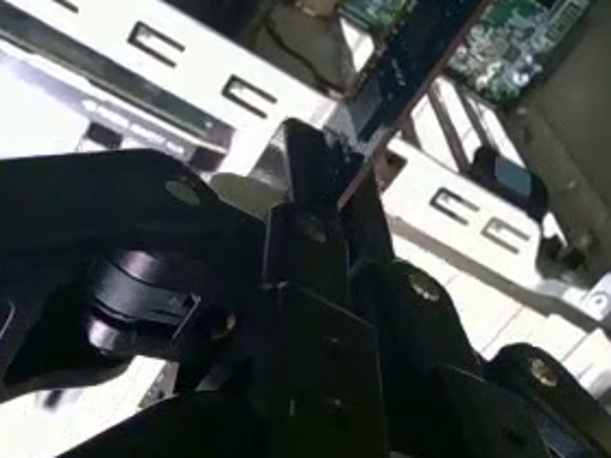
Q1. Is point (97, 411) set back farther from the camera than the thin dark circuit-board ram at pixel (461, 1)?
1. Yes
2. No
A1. 1

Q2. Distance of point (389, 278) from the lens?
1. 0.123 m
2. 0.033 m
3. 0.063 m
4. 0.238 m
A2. 1

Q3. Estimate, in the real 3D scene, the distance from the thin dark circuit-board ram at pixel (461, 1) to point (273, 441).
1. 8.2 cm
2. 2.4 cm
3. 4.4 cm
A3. 1

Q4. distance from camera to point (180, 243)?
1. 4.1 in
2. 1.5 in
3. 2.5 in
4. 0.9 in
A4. 1

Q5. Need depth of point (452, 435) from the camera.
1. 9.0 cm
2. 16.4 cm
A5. 1

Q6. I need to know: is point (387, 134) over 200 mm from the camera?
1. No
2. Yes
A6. 1

